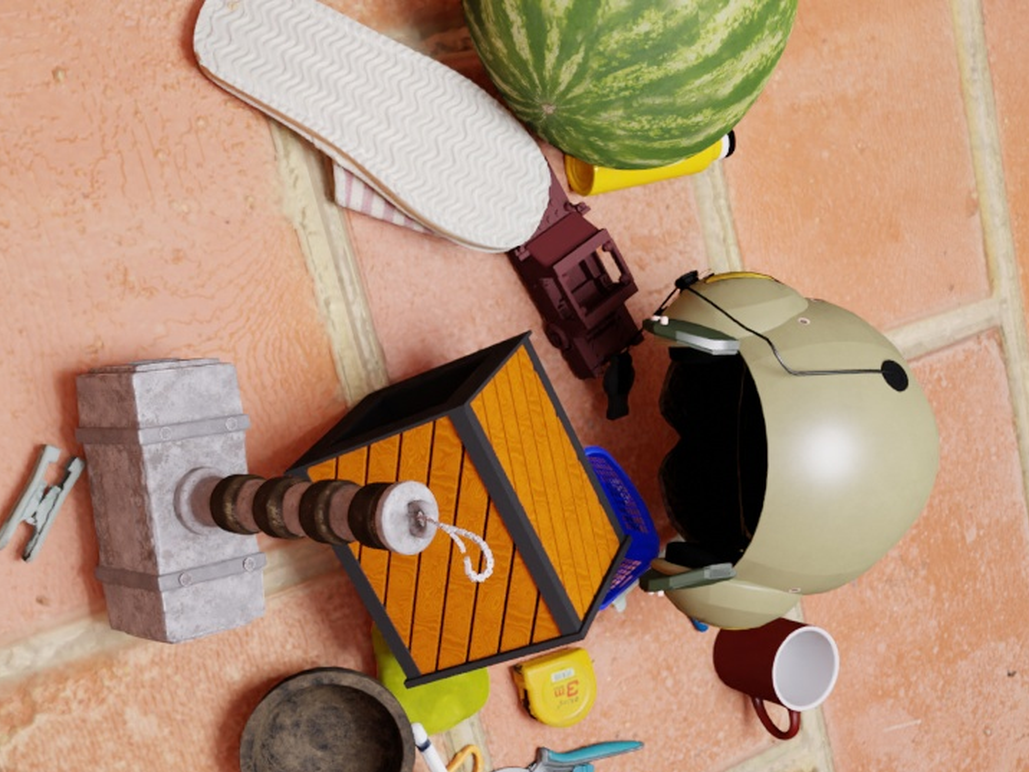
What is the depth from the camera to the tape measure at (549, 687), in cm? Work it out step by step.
Edge pixels: (521, 701), (596, 677)
Physical size across the line of sight ≈ 6.3 cm
Size in the image = √((596 - 521)² + (701 - 677)²) = 79 px
Focal length ≈ 1320 px
Depth = focal length · physical size / size in the image = 1320 · 6.3 / 79 = 105.3 cm
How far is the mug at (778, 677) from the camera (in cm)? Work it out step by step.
Edge pixels: (713, 664), (840, 664)
Physical size across the line of sight ≈ 11.0 cm
Size in the image = 840 - 713 = 127 px
Depth = focal length · physical size / size in the image = 1320 · 11.0 / 127 = 114.3 cm
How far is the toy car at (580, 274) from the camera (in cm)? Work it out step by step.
Edge pixels: (552, 170), (638, 344)
Physical size across the line of sight ≈ 14.8 cm
Size in the image = √((638 - 552)² + (344 - 170)²) = 194 px
Depth = focal length · physical size / size in the image = 1320 · 14.8 / 194 = 100.7 cm
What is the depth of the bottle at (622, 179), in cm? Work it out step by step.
Edge pixels: (565, 176), (733, 152)
Physical size across the line of sight ≈ 13.4 cm
Size in the image = √((733 - 565)² + (176 - 152)²) = 170 px
Depth = focal length · physical size / size in the image = 1320 · 13.4 / 170 = 104.0 cm
